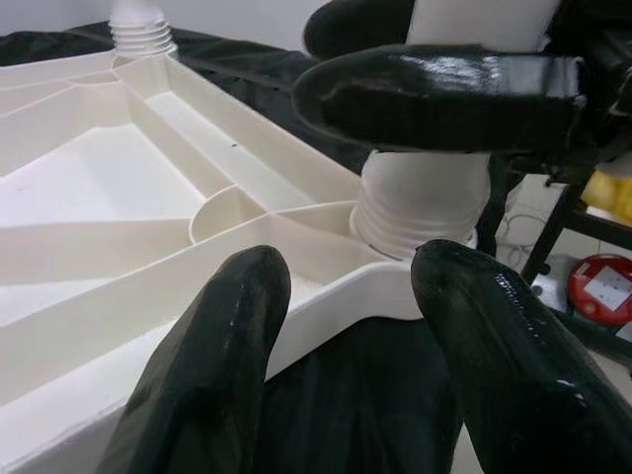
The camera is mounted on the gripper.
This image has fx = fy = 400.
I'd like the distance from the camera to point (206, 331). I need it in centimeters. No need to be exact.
6
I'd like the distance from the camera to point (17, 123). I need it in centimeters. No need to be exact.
24
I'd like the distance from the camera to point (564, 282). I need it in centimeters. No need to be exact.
95
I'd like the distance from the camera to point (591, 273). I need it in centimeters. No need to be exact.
92
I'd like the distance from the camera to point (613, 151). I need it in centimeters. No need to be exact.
9
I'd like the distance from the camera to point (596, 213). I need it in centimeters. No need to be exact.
80
